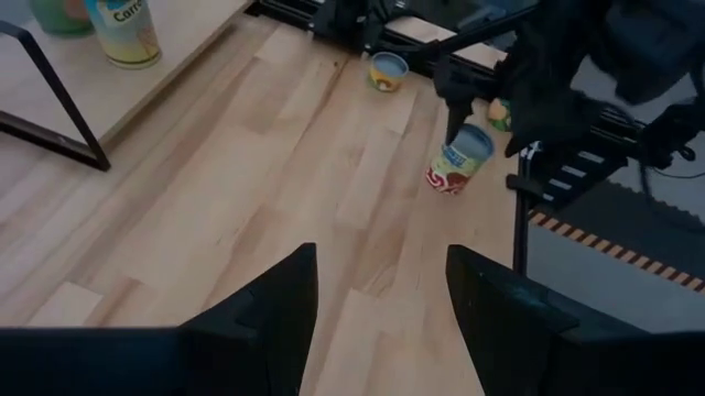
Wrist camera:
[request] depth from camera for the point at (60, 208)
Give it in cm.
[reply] 39 cm
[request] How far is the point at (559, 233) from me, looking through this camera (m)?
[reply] 1.70 m
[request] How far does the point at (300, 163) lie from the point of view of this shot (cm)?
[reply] 50 cm
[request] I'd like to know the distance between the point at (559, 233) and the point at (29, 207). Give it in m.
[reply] 1.88 m
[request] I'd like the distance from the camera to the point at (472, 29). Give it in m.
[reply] 0.59 m
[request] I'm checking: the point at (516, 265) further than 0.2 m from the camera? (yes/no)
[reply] yes
